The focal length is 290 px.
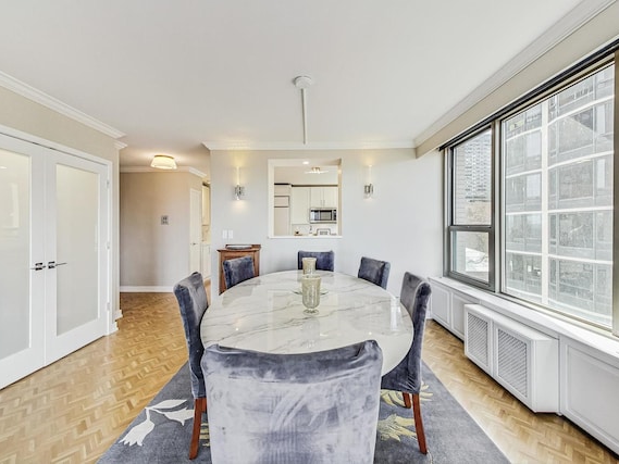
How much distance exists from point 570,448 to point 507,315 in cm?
93

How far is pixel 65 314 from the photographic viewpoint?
3.10 meters

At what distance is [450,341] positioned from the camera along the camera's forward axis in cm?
329

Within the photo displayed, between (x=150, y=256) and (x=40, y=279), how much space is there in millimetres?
3268

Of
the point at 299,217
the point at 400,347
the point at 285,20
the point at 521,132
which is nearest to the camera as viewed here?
the point at 400,347

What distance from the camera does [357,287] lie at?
2.48 m

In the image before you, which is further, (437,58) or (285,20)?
(437,58)

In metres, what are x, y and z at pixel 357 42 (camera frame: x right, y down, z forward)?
(0.33, -1.30, 1.97)

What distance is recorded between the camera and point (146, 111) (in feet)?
10.3

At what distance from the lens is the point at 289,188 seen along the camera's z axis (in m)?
7.82

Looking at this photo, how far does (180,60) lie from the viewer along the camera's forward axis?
2172 millimetres

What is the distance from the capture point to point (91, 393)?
2.36m

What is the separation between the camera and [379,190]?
433 cm

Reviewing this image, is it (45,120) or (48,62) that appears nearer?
(48,62)

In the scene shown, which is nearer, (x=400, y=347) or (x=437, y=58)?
(x=400, y=347)

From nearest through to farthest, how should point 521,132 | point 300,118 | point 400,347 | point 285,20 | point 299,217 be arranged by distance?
point 400,347
point 285,20
point 521,132
point 300,118
point 299,217

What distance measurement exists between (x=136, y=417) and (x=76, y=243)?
223cm

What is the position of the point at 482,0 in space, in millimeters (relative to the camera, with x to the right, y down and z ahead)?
(967, -1294, 1607)

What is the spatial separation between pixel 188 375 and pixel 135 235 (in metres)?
4.41

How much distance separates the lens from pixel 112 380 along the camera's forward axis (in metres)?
2.55

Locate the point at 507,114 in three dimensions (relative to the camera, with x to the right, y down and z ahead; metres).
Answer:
(1.88, -1.11, 2.72)

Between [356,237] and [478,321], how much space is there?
2.04 meters

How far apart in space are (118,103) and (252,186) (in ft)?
6.20
